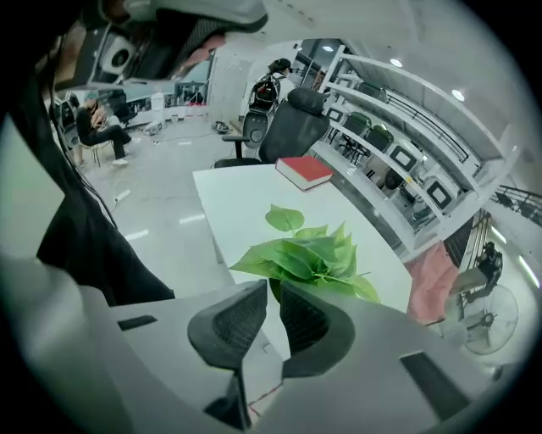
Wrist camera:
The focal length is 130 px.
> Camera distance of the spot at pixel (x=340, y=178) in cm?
193.4 cm
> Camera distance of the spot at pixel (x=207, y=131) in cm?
230.1 cm
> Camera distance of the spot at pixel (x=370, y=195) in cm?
119.7 cm
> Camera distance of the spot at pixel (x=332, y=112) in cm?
128.1 cm
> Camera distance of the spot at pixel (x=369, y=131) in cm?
107.0 cm
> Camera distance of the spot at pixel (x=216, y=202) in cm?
33.0 cm
